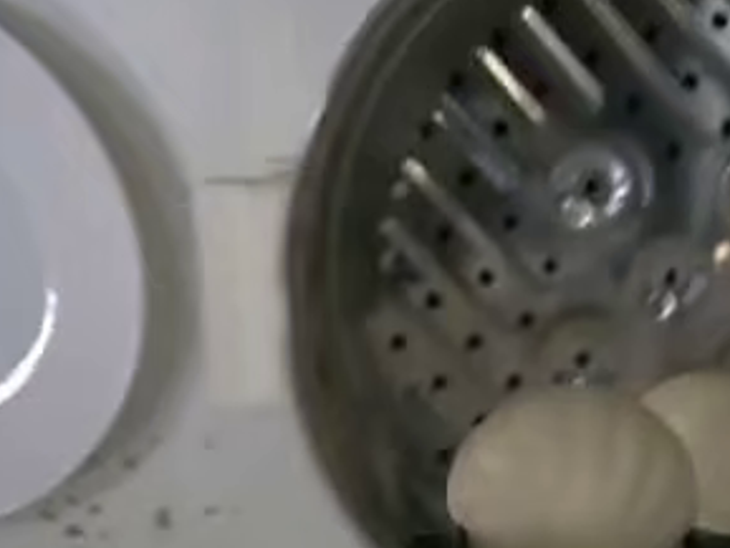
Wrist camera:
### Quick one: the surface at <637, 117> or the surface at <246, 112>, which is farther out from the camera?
surface at <246, 112>

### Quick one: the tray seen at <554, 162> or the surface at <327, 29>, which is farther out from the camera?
surface at <327, 29>

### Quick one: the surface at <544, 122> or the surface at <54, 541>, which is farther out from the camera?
surface at <54, 541>

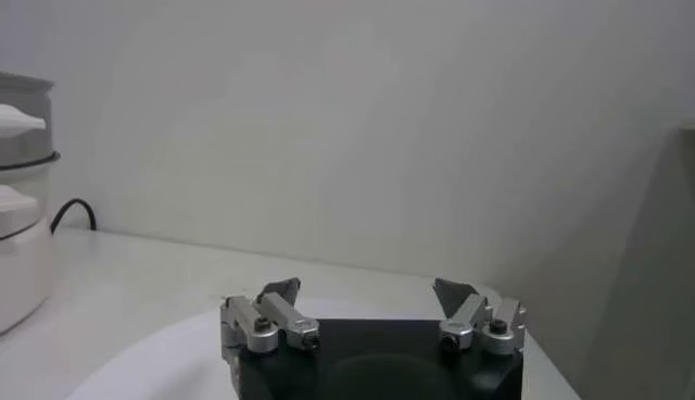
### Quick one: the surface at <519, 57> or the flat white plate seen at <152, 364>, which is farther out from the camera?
surface at <519, 57>

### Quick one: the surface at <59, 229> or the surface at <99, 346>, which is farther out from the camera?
surface at <59, 229>

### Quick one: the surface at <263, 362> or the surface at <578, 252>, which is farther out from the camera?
surface at <578, 252>

